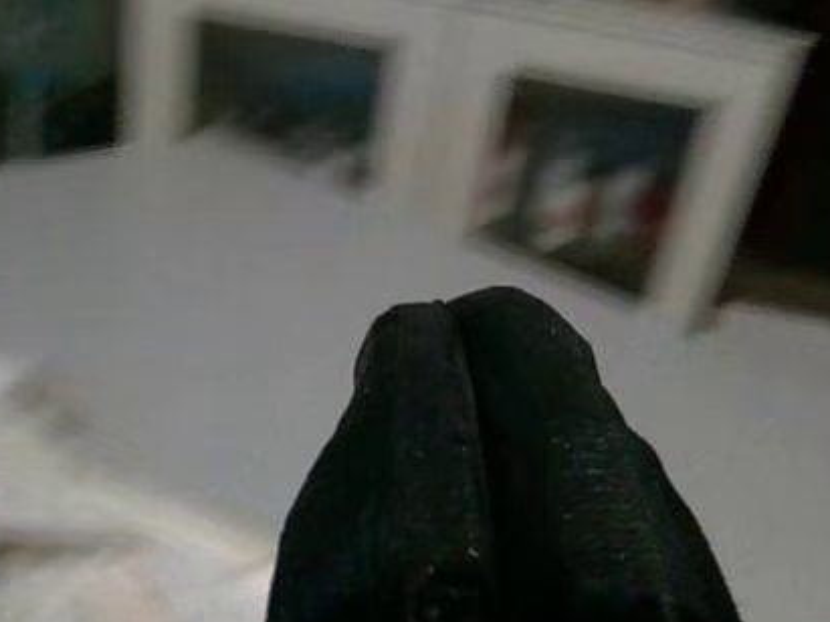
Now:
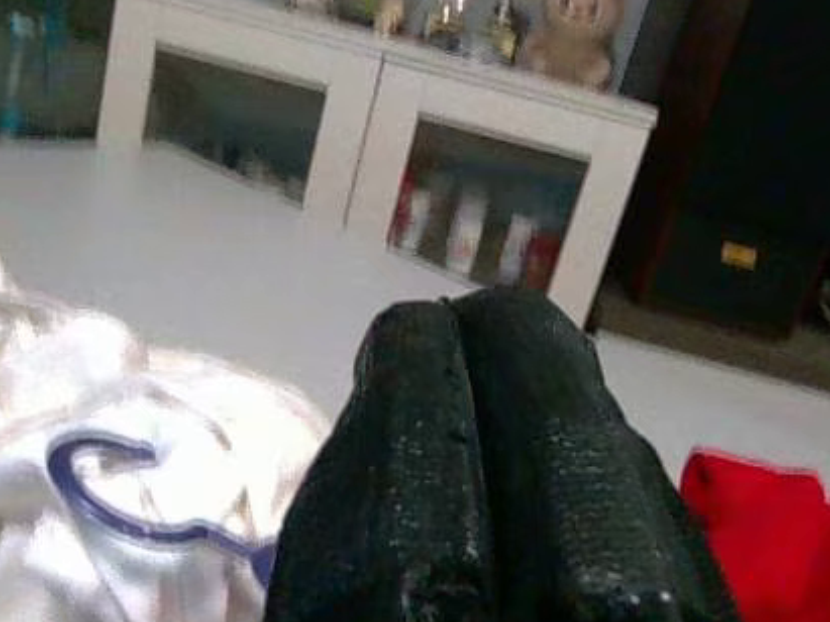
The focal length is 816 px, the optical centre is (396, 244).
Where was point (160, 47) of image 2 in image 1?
[191, 14]
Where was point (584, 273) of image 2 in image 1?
[705, 238]
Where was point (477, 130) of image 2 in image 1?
[579, 79]
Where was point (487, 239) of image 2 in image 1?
[591, 202]
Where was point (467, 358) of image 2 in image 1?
on the gripper
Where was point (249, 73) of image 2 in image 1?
[304, 33]
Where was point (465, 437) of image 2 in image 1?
on the gripper
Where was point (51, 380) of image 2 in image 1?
out of view
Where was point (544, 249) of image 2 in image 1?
[659, 210]
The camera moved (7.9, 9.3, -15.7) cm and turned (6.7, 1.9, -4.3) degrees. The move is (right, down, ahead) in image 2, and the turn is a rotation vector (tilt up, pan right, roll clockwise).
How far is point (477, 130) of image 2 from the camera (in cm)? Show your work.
Same point in image 1: (579, 79)
Lens distortion: small
Corrected for the turn = (579, 79) rotated by (-6.7, -1.9, 4.3) degrees = (556, 190)
Shift in x = 556 - 477 = 79 px
Pixels from centre = 556 - 396 = 160 px
Depth = (focal length * move right - pixels from centre * move ahead) / shift = (816 * 7.9 - 160 * (-15.7)) / 79 = (6446.4 - (-2512)) / 79 = 8958.4 / 79 = 113.4 cm
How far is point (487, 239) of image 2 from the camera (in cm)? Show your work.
Same point in image 1: (591, 202)
Lens distortion: small
Corrected for the turn = (591, 202) rotated by (-6.7, -1.9, 4.3) degrees = (562, 311)
Shift in x = 562 - 487 = 75 px
Pixels from centre = 562 - 396 = 166 px
Depth = (focal length * move right - pixels from centre * move ahead) / shift = (816 * 7.9 - 166 * (-15.7)) / 75 = (6446.4 - (-2606.2)) / 75 = 9052.6 / 75 = 120.7 cm
